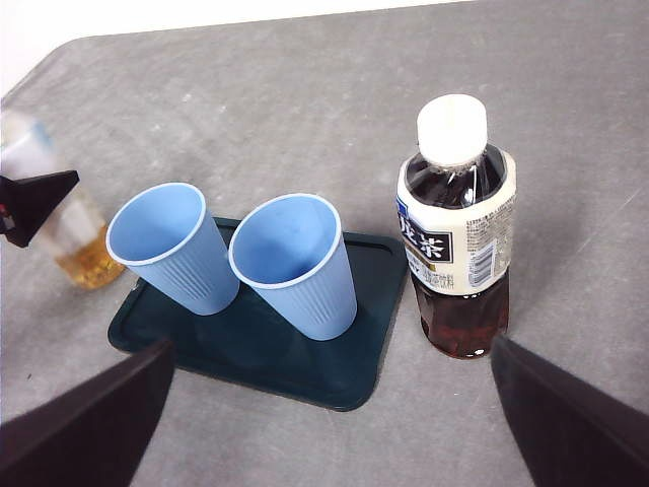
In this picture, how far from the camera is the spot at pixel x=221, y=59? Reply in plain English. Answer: 70.8 cm or so.
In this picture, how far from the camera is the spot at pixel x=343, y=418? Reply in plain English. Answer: 34.6 cm or so.
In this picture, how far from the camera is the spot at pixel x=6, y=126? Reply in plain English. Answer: 36.8 cm or so.
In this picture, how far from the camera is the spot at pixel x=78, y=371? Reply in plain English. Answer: 43.0 cm or so.
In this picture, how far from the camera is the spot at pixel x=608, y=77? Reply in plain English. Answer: 48.8 cm or so.
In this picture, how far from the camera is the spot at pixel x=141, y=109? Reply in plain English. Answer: 68.0 cm or so.
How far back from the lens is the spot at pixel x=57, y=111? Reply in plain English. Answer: Its depth is about 74.4 cm.
